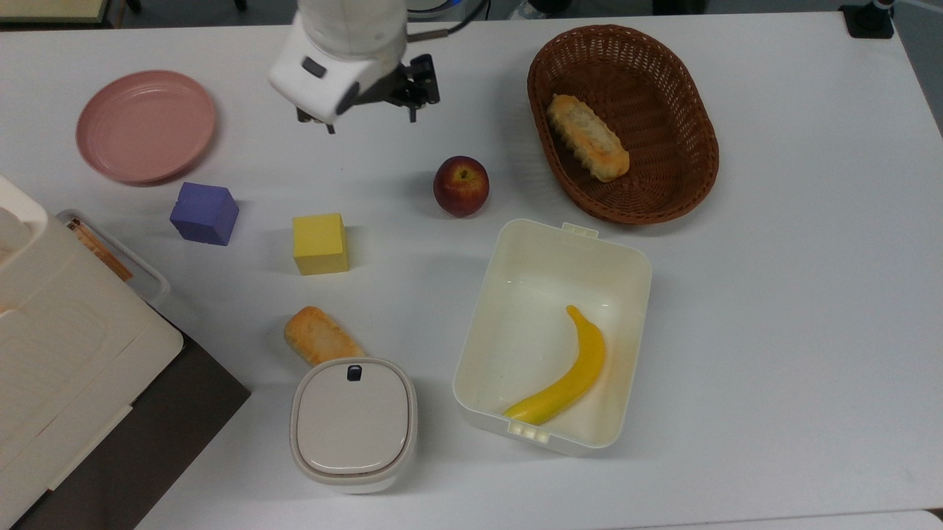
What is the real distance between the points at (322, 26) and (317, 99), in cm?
6.0
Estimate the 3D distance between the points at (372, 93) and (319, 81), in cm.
8.0
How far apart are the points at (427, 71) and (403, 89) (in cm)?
4.4
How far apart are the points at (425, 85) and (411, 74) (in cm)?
1.9
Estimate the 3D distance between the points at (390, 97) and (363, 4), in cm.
20.0
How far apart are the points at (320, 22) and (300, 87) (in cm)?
6.2
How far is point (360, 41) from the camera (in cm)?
52.1
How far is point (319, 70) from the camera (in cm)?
54.4
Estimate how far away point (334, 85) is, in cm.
54.4
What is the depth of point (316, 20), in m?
0.507
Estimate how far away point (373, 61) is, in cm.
54.6
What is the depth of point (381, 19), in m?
0.506
